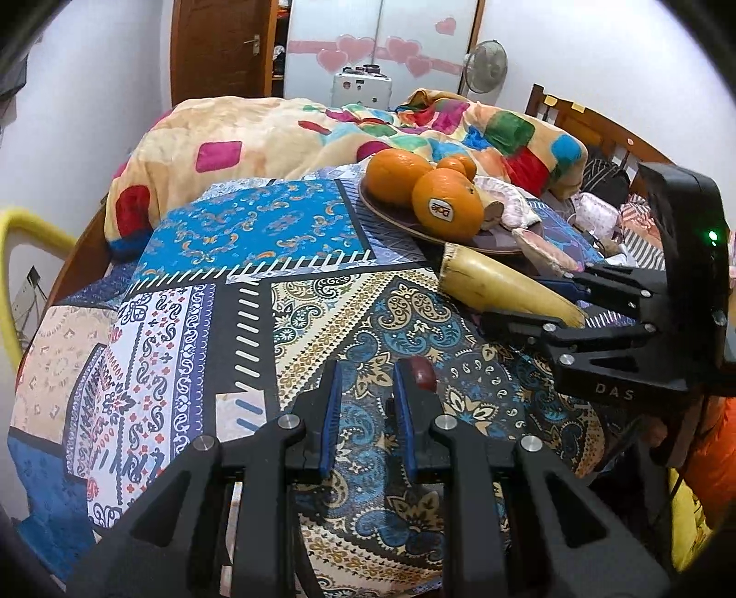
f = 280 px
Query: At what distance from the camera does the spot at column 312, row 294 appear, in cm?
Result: I'd say 18.1 cm.
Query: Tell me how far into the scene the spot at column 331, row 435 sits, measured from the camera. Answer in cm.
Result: Roughly 7.8 cm.
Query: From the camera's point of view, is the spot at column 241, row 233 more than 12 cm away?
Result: Yes
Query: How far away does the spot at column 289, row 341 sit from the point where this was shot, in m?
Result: That's 0.154 m.
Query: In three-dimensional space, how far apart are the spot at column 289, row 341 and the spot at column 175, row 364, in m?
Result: Estimated: 0.070 m.
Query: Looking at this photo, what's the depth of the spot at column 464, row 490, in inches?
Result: I'd estimate 2.0 in.
